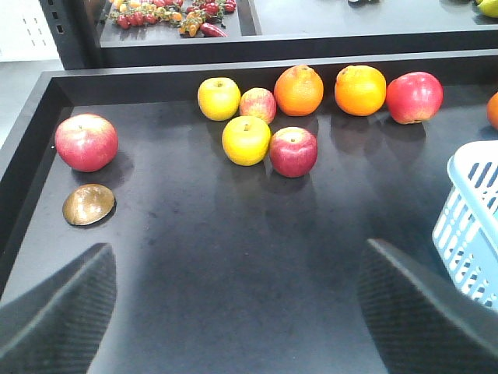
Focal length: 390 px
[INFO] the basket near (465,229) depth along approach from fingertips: 28 cm
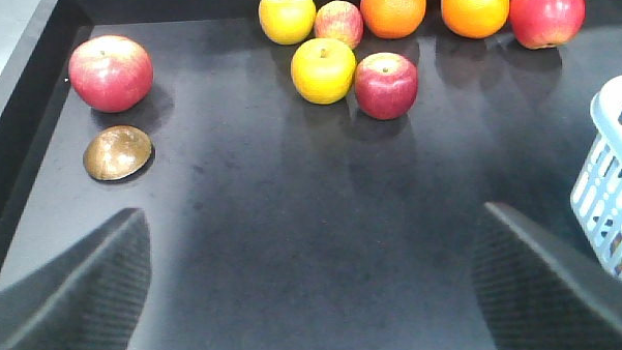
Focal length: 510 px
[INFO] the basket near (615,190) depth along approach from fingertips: 28 cm
